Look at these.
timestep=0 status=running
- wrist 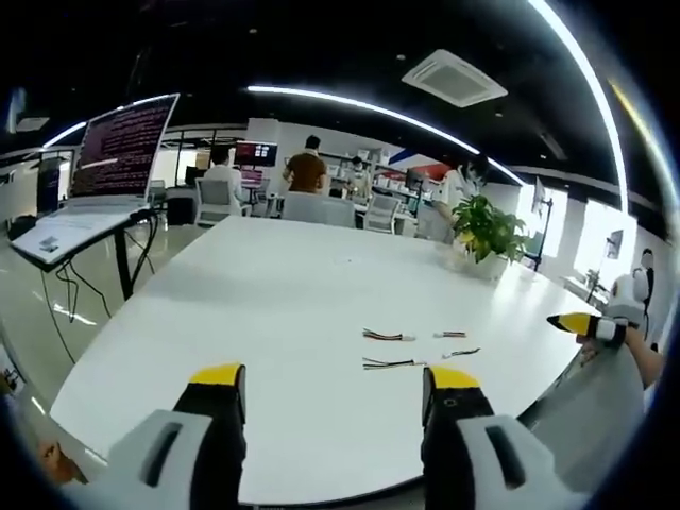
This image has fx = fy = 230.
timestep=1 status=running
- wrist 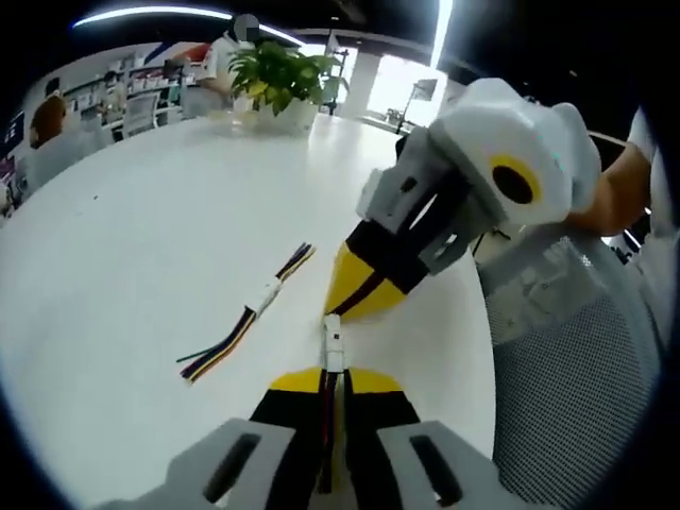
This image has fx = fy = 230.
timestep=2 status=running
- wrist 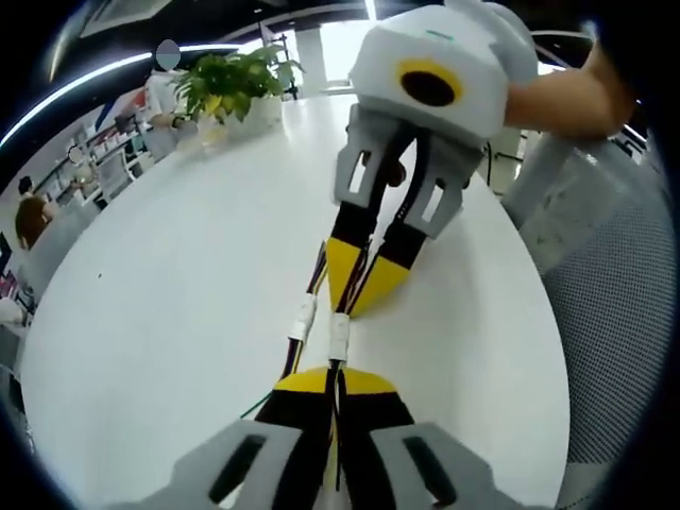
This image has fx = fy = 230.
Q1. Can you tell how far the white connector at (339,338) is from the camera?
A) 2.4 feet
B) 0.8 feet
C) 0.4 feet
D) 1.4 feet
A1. C)

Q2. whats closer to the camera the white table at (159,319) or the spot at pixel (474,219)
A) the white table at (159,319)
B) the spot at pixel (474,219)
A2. A)

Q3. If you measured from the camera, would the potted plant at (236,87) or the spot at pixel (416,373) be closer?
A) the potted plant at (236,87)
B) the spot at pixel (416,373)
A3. B)

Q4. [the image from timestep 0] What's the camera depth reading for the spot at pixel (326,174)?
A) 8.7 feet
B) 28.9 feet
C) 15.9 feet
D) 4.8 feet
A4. A)

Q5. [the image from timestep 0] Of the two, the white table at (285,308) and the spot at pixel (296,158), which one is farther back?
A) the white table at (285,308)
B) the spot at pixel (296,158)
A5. B)

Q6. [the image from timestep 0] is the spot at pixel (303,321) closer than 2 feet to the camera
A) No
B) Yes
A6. B)

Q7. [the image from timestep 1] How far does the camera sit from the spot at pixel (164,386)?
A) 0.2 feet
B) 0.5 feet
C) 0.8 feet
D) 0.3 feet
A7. D)

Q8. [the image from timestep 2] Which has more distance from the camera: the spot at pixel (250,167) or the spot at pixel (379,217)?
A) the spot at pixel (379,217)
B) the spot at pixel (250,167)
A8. B)

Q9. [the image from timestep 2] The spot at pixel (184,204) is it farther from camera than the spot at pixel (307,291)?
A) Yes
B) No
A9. A)

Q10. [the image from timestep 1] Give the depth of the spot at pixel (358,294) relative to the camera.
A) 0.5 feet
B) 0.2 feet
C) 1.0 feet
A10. A)

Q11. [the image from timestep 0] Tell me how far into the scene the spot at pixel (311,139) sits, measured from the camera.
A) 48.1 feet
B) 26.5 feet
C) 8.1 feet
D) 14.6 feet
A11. C)

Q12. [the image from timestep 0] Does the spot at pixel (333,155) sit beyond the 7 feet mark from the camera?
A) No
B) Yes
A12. B)

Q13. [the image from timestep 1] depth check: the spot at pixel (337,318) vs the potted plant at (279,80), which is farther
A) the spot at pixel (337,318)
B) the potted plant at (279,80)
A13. B)

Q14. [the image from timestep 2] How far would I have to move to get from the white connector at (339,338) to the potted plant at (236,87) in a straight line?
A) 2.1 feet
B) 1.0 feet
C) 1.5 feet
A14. A)

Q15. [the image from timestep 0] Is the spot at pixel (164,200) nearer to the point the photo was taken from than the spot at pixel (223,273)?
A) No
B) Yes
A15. A)

